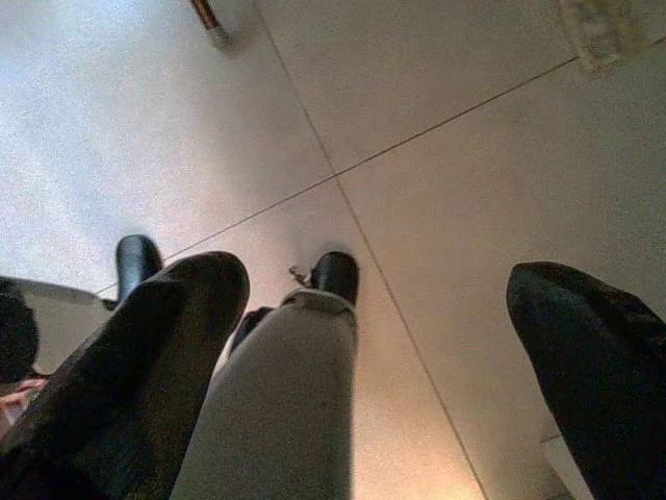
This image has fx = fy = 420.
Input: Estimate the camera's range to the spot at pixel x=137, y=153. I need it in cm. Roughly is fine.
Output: About 62 cm.
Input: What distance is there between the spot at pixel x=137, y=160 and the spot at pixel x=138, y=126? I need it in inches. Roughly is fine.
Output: They're about 2 in apart.
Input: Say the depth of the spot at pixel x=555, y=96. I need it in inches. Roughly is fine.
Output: Approximately 23 in.
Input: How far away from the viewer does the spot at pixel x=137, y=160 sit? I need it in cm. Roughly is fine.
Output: 63 cm.
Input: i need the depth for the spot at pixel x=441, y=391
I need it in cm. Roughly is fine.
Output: 63 cm.
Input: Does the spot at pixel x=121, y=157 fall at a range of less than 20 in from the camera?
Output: No
